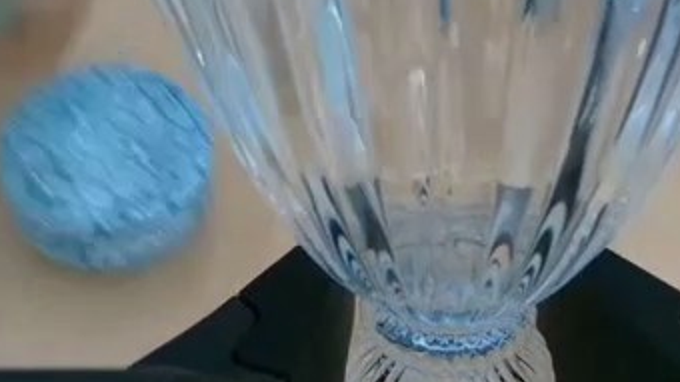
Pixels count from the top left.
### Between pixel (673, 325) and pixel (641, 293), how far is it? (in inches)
0.3

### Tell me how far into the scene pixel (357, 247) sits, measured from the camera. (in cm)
7.3

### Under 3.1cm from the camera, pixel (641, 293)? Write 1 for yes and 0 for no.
0

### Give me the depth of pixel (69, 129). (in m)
0.195

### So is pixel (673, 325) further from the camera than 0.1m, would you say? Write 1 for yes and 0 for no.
0

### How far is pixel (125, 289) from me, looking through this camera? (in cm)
21.4

